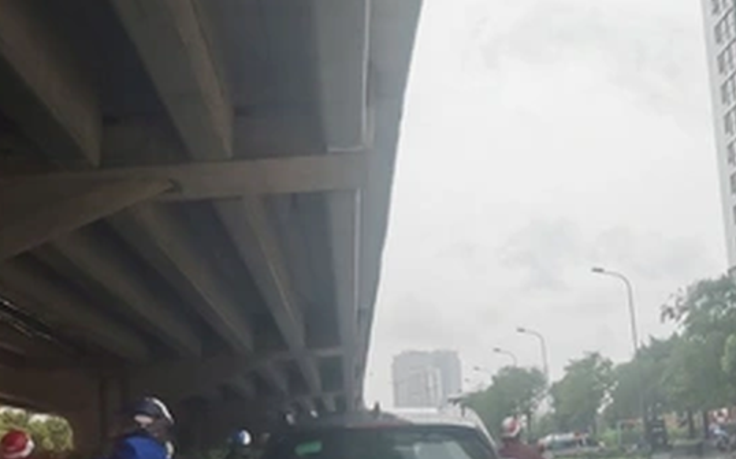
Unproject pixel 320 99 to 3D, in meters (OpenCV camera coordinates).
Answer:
(-0.52, -1.45, 14.81)

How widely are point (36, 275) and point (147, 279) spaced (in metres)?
3.66

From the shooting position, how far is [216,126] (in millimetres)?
15025

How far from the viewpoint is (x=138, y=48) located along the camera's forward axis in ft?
39.5

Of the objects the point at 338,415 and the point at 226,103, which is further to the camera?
the point at 226,103

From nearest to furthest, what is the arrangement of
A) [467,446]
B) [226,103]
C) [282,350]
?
1. [467,446]
2. [226,103]
3. [282,350]

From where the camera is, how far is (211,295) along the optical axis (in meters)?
28.1

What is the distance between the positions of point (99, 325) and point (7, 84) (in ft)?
66.3

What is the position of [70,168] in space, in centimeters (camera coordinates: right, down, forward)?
(-361, -73, 1630)

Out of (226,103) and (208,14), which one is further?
(226,103)

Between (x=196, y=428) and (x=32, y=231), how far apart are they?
41.5m

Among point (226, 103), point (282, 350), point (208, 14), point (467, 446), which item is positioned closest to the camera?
point (467, 446)

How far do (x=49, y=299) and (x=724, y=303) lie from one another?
38.4 meters

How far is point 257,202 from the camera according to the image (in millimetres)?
21237

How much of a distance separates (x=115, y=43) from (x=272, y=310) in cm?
1904

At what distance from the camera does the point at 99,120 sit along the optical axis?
52.8ft

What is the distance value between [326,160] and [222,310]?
1435cm

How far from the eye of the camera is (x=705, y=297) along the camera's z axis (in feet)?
192

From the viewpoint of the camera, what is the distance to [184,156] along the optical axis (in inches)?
649

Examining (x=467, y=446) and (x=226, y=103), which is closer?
(x=467, y=446)

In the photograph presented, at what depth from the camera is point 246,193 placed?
57.6 feet

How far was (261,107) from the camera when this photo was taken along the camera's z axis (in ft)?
54.9

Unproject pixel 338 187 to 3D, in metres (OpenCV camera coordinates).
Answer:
(-0.39, -0.56, 17.84)
